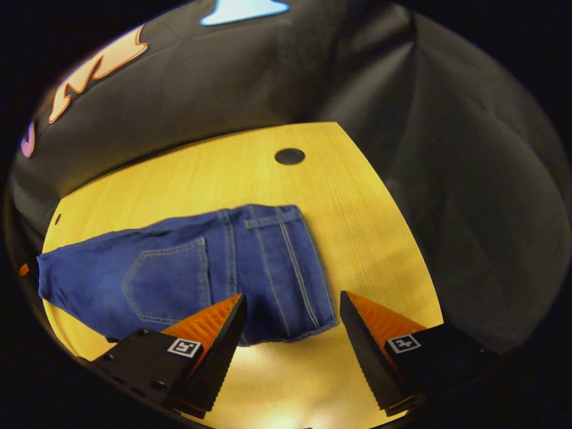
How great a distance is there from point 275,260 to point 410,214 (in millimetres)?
585

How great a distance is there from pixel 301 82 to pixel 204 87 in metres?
0.188

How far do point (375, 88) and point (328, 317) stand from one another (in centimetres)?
50.7

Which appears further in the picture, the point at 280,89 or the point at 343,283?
the point at 280,89

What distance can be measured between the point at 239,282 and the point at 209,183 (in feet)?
0.627

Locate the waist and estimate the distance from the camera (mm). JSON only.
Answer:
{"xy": [304, 268], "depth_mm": 171}

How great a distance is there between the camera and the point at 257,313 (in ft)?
0.483

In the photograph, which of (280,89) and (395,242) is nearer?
(395,242)

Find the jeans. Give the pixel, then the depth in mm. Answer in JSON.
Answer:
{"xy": [191, 274], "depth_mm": 169}

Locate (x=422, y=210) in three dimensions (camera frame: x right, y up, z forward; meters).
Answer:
(0.442, 0.020, 0.505)

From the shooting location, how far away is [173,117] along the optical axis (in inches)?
11.05

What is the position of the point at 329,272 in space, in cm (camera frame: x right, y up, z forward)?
(4.6, -7.0, 18.9)

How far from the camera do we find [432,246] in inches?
18.69

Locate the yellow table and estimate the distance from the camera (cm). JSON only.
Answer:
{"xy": [376, 238], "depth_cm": 21.1}

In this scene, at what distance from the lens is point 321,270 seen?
173 mm

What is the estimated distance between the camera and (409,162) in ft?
1.597

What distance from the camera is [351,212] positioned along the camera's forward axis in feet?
0.777

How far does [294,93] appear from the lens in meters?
0.315

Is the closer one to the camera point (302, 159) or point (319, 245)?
point (319, 245)

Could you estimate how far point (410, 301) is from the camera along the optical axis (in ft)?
0.516
